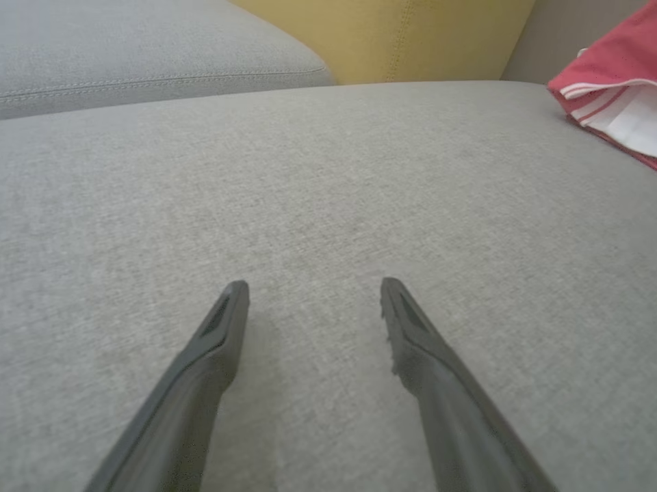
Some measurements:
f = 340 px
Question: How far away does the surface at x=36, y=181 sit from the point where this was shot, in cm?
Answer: 14.7 cm

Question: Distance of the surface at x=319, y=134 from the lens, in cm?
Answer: 21.7 cm

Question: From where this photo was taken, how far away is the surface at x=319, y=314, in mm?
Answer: 115 mm

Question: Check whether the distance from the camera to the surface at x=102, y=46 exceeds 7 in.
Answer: Yep

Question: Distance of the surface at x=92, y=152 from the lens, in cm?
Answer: 17.1 cm

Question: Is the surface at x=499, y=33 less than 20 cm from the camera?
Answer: Nope

